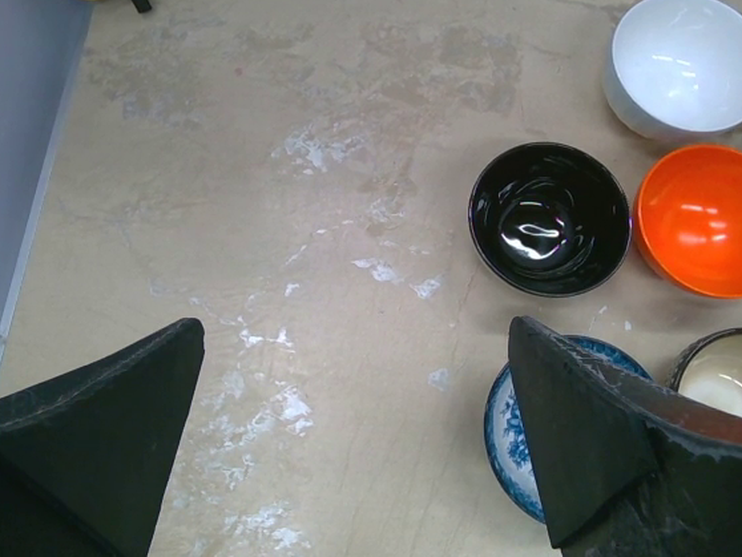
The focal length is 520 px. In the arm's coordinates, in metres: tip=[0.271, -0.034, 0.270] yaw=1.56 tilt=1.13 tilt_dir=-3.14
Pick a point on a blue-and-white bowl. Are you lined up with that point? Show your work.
Blue-and-white bowl: pixel (507, 449)
Where the gripper would land if it went straight down: (375, 374)
Error right in the image ≈ 0.092 m
Error up in the image ≈ -0.052 m
Image right, in the arm's axes = (cos(yaw), sin(yaw)) = (cos(1.56), sin(1.56)) = (0.011, 1.000)
Image up, in the arm's axes = (-sin(yaw), cos(yaw)) = (-1.000, 0.011)
Move = error right × image right + error up × image up = 0.092 × (0.011, 1.000) + (-0.052) × (-1.000, 0.011) = (0.053, 0.091) m
Target = tip + move = (0.271, -0.034) + (0.053, 0.091) = (0.324, 0.057) m
Length of the move = √(0.053² + 0.091²) = 0.105 m
Lined up (within 0.02 m)? 0.105 ≥ 0.02, so no
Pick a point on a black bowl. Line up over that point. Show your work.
Black bowl: pixel (549, 217)
Where the gripper would land if it went straight down: (375, 374)
Error right in the image ≈ 0.134 m
Error up in the image ≈ 0.113 m
Image right, in the arm's axes = (cos(yaw), sin(yaw)) = (cos(1.56), sin(1.56)) = (0.011, 1.000)
Image up, in the arm's axes = (-sin(yaw), cos(yaw)) = (-1.000, 0.011)
Move = error right × image right + error up × image up = 0.134 × (0.011, 1.000) + 0.113 × (-1.000, 0.011) = (-0.112, 0.135) m
Target = tip + move = (0.271, -0.034) + (-0.112, 0.135) = (0.159, 0.101) m
Length of the move = √((-0.112)² + 0.135²) = 0.175 m
Already lined up (within 0.02 m)? 0.175 ≥ 0.02, so no
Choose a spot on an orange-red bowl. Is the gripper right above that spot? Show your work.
Orange-red bowl: pixel (714, 217)
Where the gripper would land if it went straight down: (375, 374)
Error right in the image ≈ 0.257 m
Error up in the image ≈ 0.112 m
Image right, in the arm's axes = (cos(yaw), sin(yaw)) = (cos(1.56), sin(1.56)) = (0.011, 1.000)
Image up, in the arm's axes = (-sin(yaw), cos(yaw)) = (-1.000, 0.011)
Move = error right × image right + error up × image up = 0.257 × (0.011, 1.000) + 0.112 × (-1.000, 0.011) = (-0.109, 0.258) m
Target = tip + move = (0.271, -0.034) + (-0.109, 0.258) = (0.162, 0.224) m
Length of the move = √((-0.109)² + 0.258²) = 0.280 m
Lined up (within 0.02 m)? 0.280 ≥ 0.02, so no
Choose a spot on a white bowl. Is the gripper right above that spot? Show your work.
White bowl: pixel (688, 61)
Where the gripper would land if it went straight down: (375, 374)
Error right in the image ≈ 0.254 m
Error up in the image ≈ 0.242 m
Image right, in the arm's axes = (cos(yaw), sin(yaw)) = (cos(1.56), sin(1.56)) = (0.011, 1.000)
Image up, in the arm's axes = (-sin(yaw), cos(yaw)) = (-1.000, 0.011)
Move = error right × image right + error up × image up = 0.254 × (0.011, 1.000) + 0.242 × (-1.000, 0.011) = (-0.239, 0.257) m
Target = tip + move = (0.271, -0.034) + (-0.239, 0.257) = (0.032, 0.223) m
Length of the move = √((-0.239)² + 0.257²) = 0.351 m
Lined up (within 0.02 m)? 0.351 ≥ 0.02, so no
